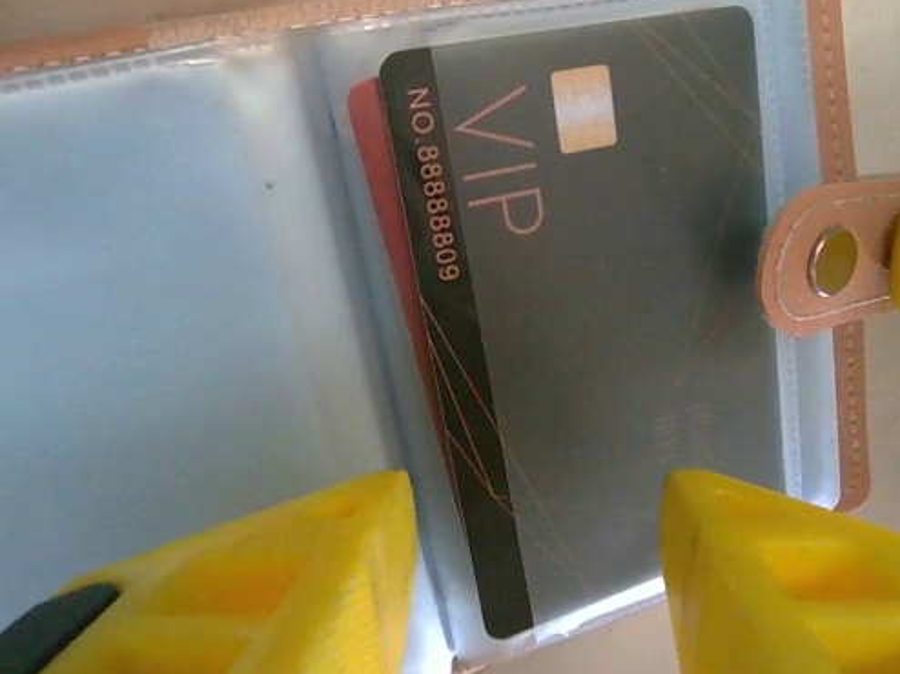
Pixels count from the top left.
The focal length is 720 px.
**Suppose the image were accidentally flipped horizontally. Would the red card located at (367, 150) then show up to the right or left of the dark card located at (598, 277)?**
Right.

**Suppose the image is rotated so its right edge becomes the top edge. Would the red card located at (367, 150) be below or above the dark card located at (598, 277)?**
Below.

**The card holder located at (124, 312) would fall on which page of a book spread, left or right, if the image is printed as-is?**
Left.

